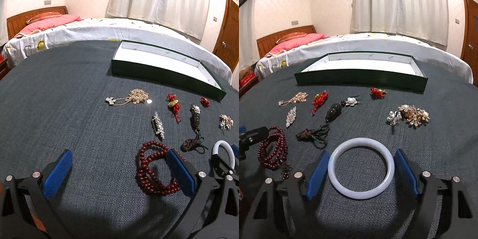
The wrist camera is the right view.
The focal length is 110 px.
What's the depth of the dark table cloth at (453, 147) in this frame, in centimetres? 11.3
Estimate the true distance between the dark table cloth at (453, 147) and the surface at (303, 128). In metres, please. 0.223
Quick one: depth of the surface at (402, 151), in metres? 0.102
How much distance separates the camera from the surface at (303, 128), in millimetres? 158
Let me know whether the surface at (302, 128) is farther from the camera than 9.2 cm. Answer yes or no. Yes
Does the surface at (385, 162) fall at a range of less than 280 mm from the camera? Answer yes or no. Yes
